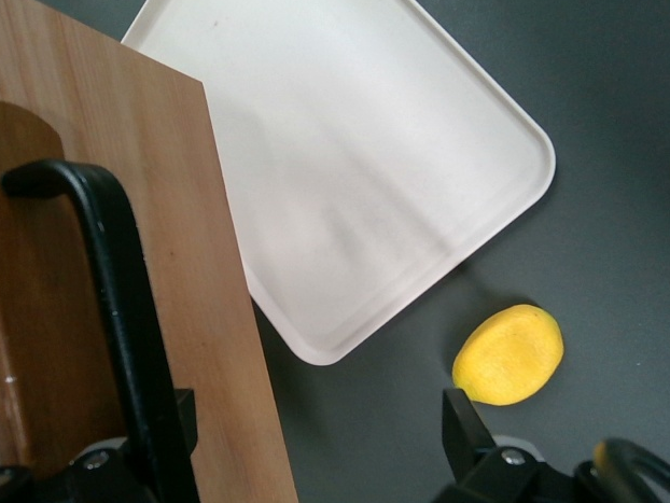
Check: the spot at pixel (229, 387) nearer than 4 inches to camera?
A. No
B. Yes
A. No
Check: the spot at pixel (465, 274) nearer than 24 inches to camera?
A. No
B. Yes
B. Yes
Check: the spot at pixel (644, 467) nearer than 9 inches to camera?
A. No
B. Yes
B. Yes
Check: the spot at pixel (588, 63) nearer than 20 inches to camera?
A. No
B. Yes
B. Yes
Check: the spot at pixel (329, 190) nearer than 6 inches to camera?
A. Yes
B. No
B. No
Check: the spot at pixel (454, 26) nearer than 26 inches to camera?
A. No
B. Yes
B. Yes
